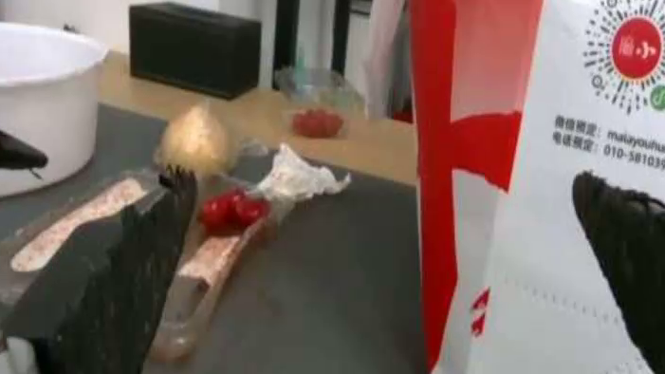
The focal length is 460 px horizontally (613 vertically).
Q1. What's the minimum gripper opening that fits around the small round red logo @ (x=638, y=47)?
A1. 0.022 meters

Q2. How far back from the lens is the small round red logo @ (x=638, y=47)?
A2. 0.219 meters

